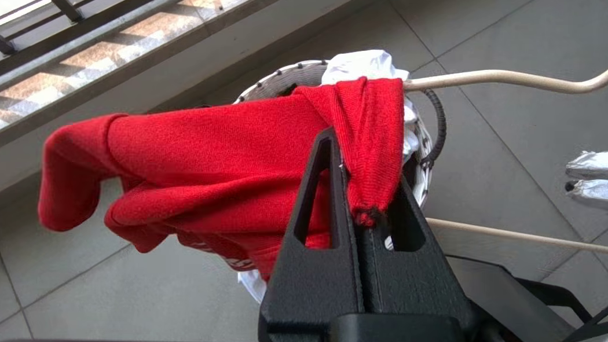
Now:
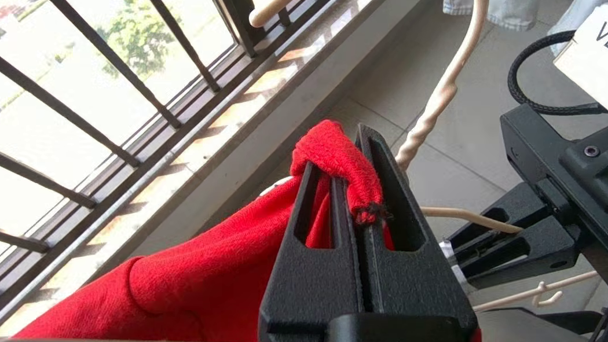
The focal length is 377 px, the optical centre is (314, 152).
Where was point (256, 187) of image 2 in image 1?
[263, 64]
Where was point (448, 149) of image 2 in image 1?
[472, 94]
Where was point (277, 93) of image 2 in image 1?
out of view
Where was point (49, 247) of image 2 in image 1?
[14, 50]
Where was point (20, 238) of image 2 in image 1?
out of view
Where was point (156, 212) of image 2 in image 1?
[149, 52]
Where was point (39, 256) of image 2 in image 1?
[1, 56]
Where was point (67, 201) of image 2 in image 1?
[47, 2]
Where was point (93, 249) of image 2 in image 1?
[67, 70]
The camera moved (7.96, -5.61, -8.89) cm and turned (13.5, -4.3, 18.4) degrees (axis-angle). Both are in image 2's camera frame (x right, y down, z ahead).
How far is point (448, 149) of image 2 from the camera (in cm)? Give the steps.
Match in image 1: (472, 94)
Lens distortion: small
Without the rotation = (472, 94) rotated by (-13.5, 4.3, -18.4) degrees = (489, 130)
Shift in x = 489 − 448 = 41 px
Pixels from centre = 489 − 314 = 175 px
Depth = (focal length × move right − pixels from centre × move ahead) / shift = (377 × 7.96 − 175 × (-8.89)) / 41 = (3000.92 − (-1555.75)) / 41 = 4556.67 / 41 = 111.1 cm
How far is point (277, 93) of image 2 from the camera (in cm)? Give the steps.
Match in image 1: out of view, so can't triangulate
Depth by eye ≈ 97.7 cm
